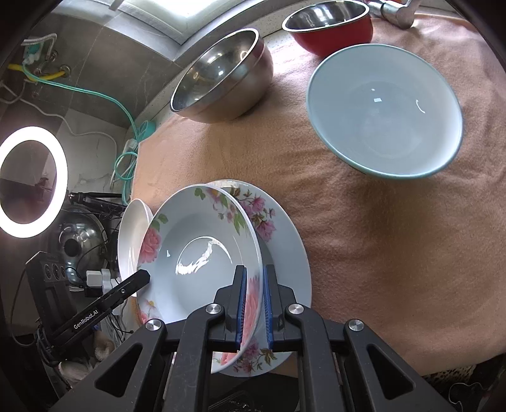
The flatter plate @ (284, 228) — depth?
about 14.2 centimeters
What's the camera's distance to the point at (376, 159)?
about 11.4 centimeters
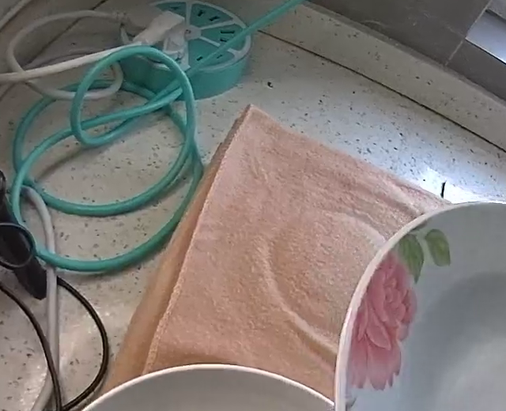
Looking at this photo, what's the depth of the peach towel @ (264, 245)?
about 28.2 centimeters
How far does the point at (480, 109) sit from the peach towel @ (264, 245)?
about 29.8 centimeters
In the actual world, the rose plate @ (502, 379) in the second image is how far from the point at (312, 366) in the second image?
about 10.9 centimeters
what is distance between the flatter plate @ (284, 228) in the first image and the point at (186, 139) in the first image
about 24.7 centimeters
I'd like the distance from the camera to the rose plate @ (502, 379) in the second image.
about 15.4 centimeters
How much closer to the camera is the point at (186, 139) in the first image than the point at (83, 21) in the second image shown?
13.6 centimeters
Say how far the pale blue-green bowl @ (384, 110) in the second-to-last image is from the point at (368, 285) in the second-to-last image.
about 13.4 centimeters
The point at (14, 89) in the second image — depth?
about 36.2 centimeters
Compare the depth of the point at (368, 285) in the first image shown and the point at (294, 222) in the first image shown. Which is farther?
the point at (294, 222) in the first image shown
